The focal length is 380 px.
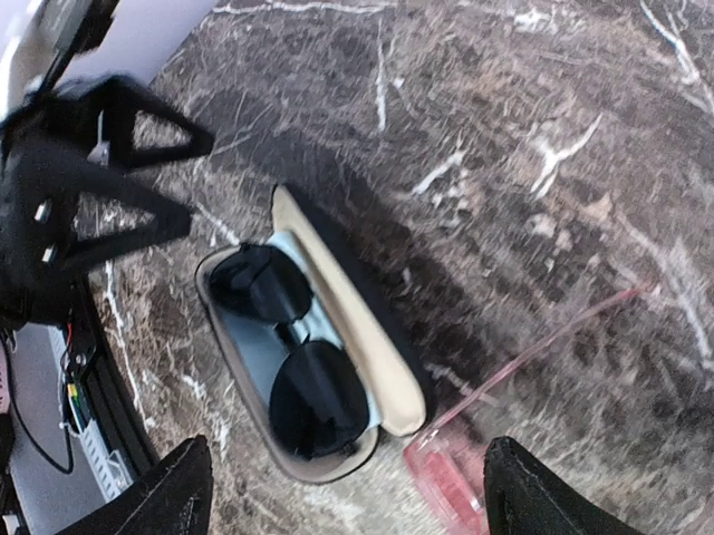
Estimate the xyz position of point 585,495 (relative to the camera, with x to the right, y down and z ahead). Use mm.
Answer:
(124, 118, 147)

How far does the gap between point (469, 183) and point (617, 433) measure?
0.534ft

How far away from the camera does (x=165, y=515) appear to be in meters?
0.067

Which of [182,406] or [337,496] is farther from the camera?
[182,406]

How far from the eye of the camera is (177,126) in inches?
8.14

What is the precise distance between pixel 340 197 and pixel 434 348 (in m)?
0.115

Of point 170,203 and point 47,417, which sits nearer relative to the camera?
point 170,203

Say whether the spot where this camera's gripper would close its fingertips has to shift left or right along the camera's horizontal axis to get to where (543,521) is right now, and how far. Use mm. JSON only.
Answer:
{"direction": "right", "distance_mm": 41}

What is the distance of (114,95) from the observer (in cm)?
18.7

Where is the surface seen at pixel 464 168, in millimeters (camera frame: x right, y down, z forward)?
(71, -60, 217)

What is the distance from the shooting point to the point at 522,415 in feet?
0.570

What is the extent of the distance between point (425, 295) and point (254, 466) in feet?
0.541

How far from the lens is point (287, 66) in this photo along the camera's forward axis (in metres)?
0.308

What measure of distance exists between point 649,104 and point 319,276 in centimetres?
23.6

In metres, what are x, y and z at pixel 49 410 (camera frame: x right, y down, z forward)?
(-0.405, 0.194, 0.388)

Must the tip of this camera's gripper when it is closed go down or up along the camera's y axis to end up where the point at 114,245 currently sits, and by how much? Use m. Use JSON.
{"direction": "up", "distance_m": 0.062}

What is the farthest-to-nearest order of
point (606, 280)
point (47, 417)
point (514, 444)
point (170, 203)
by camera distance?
point (47, 417)
point (606, 280)
point (170, 203)
point (514, 444)

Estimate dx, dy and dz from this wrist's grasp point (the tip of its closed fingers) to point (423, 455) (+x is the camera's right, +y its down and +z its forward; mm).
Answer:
(41, 50, 95)

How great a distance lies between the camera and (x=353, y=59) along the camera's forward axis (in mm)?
276

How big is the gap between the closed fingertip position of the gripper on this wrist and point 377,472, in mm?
127

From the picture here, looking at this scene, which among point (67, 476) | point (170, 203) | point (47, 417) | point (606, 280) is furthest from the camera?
point (47, 417)

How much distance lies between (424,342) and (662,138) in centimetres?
19.0

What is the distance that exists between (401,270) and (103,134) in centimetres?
20.7

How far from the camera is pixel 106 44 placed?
387 millimetres

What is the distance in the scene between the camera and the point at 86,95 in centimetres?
16.0

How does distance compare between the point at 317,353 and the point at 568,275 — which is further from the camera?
the point at 317,353

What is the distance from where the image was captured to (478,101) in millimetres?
221
